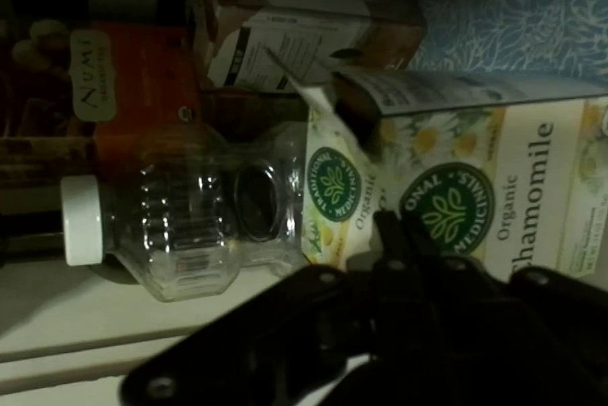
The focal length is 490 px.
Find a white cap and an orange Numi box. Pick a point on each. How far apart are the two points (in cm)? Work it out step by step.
White cap: pixel (82, 220), depth ≈ 20.7 cm
Orange Numi box: pixel (72, 92), depth ≈ 28.1 cm
Difference in the image plane ≈ 7.9 cm
Depth difference = 28.1 − 20.7 = 7.4 cm
Distance = √(difference in the image plane² + depth difference²) = √(7.9² + 7.4²) = 10.8 cm
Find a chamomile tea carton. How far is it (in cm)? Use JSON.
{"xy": [543, 182], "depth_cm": 18.4}
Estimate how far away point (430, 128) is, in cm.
15.8
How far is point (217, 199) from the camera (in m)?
0.23
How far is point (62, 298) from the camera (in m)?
0.29
